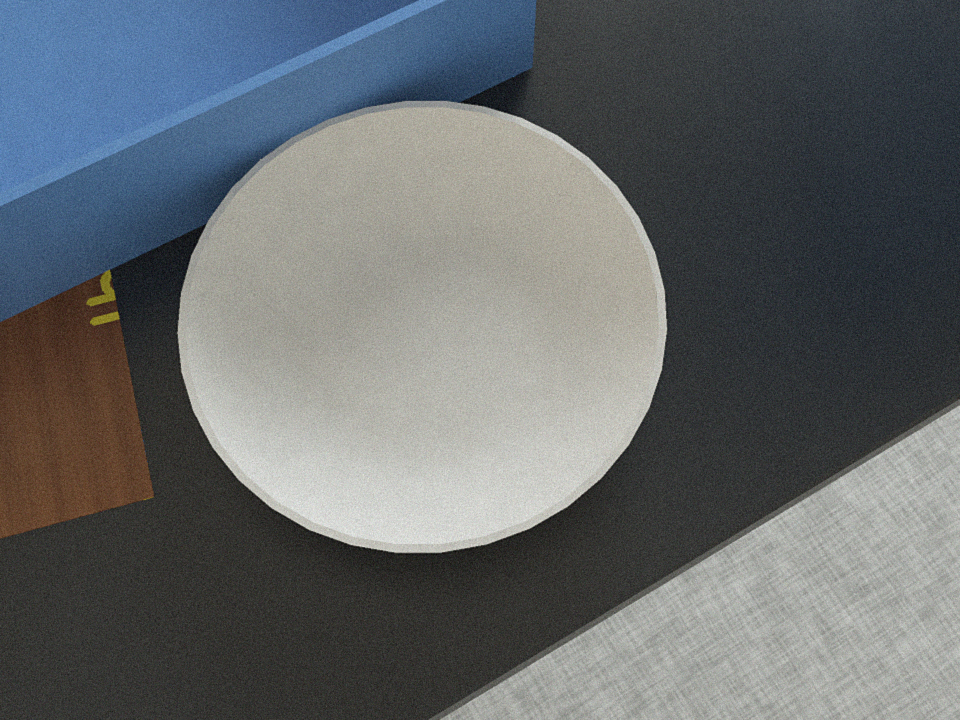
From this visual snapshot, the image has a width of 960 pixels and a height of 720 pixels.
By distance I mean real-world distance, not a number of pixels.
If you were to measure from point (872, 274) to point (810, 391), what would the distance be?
60mm

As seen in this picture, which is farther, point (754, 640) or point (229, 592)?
point (754, 640)

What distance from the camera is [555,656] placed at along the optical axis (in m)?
1.346

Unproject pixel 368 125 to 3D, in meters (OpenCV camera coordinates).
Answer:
(-0.045, -0.096, 0.507)

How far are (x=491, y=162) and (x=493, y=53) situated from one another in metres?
0.050

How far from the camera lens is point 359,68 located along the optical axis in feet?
1.593

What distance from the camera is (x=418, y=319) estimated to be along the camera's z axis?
50.7 centimetres

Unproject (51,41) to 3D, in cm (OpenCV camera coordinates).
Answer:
(-19.1, -14.2, 55.5)

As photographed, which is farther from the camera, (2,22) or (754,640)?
(754,640)

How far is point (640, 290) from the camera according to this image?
1.588ft

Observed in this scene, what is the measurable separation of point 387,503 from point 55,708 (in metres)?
0.143

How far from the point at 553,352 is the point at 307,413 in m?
0.101

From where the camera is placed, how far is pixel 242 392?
1.579 feet

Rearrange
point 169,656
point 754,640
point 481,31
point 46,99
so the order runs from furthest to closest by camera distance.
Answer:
point 754,640 → point 46,99 → point 481,31 → point 169,656

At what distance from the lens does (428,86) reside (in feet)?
1.714

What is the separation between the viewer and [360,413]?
493mm

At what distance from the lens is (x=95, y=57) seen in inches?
21.75
